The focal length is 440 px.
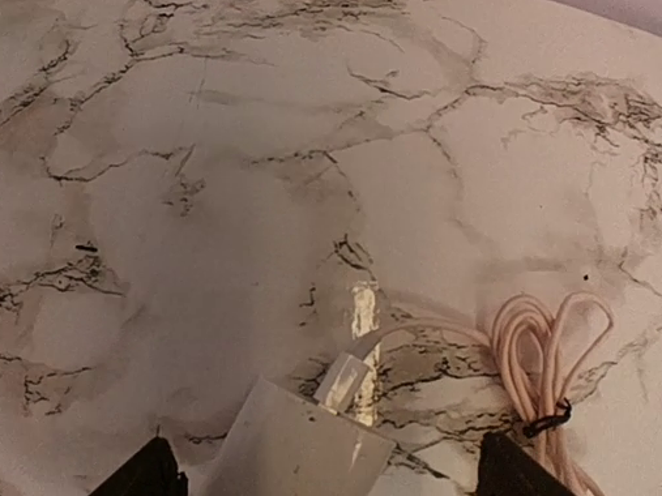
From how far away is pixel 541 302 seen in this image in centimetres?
14.9

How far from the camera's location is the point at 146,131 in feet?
0.500

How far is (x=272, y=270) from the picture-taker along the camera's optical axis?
0.144 meters

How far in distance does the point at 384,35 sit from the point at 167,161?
0.347 ft

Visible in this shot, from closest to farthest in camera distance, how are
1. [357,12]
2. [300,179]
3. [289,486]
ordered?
[289,486] → [300,179] → [357,12]

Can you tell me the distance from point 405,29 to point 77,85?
145 millimetres

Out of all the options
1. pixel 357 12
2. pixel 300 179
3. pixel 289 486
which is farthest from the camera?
pixel 357 12

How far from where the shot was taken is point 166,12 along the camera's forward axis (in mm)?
169

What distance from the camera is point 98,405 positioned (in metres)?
0.125

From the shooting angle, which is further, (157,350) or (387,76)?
(387,76)

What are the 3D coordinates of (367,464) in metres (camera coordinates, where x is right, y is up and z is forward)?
(0.010, -0.057, 0.107)

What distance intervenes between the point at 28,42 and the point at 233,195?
13.5cm

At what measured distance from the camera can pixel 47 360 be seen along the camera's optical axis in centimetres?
12.6

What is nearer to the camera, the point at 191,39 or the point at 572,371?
the point at 572,371

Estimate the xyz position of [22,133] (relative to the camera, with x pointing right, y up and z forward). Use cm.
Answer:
(-12.7, 4.6, 14.7)

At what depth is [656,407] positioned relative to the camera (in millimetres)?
144

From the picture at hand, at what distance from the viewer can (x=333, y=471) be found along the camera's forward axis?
0.340 feet

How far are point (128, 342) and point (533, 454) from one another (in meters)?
0.145

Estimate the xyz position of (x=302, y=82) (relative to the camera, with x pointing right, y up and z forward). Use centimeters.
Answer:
(-1.1, 6.5, 16.4)

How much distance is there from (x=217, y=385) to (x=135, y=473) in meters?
0.057

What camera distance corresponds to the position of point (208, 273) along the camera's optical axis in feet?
0.462

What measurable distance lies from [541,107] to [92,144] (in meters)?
0.189

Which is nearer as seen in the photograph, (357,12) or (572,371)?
(572,371)
